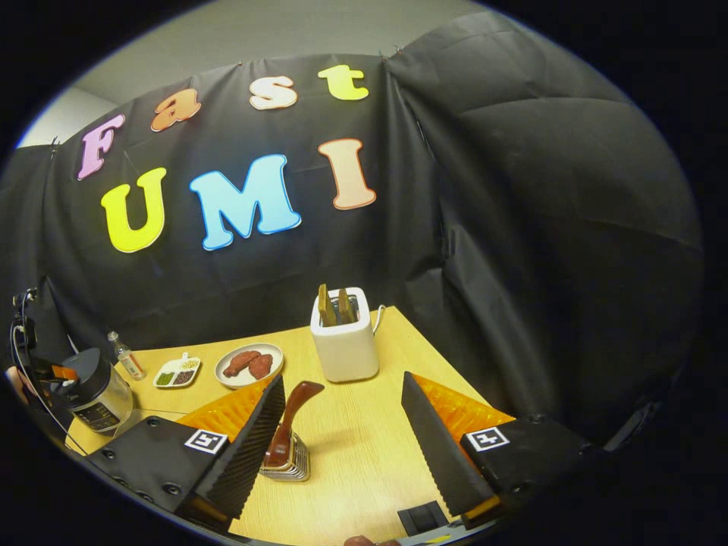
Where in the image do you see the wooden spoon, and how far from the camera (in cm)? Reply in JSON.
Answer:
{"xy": [283, 431], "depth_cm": 24.3}

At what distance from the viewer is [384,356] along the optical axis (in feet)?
1.84

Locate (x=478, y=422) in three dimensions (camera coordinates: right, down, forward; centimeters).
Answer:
(5.4, 7.5, 8.1)

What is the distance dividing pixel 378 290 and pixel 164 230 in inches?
34.67

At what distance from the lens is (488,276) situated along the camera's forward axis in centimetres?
78.8

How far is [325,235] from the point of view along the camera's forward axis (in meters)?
0.86

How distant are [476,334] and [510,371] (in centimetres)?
21.3

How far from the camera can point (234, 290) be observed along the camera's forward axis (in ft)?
2.60

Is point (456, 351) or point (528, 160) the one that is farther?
point (456, 351)

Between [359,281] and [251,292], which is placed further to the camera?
[359,281]

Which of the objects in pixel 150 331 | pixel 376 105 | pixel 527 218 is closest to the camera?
pixel 527 218

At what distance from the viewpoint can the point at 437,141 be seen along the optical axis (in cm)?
80.5

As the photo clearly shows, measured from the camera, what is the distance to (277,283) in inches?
32.70

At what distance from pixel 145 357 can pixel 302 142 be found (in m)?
1.16

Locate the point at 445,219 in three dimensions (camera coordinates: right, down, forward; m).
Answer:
(0.329, -0.242, 0.920)

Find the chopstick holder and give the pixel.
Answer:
(287, 464)

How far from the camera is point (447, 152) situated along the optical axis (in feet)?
2.57

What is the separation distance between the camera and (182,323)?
2.435 ft

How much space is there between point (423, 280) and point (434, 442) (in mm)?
915
